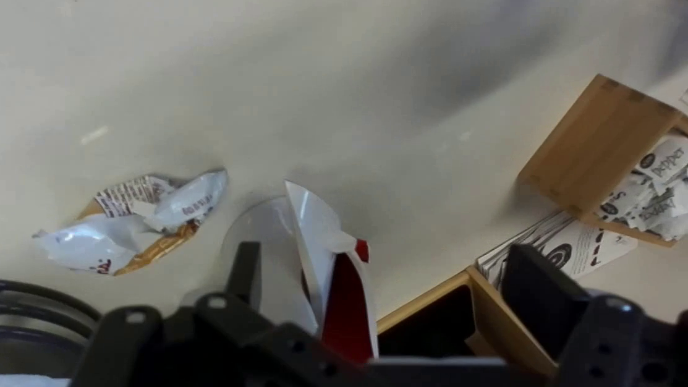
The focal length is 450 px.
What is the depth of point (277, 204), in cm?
28.3
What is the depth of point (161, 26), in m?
0.195
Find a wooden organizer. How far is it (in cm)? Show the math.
Location: (612, 127)
Edge pixels: (589, 224), (648, 96)
Size in the image = sqrt((648 - 589)**2 + (224 - 96)**2) = 141 px
Physical size ~ 9.2 cm
Distance = focal length * physical size / size in the image = 450 * 9.2 / 141 = 29.4 cm
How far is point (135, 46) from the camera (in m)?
0.196
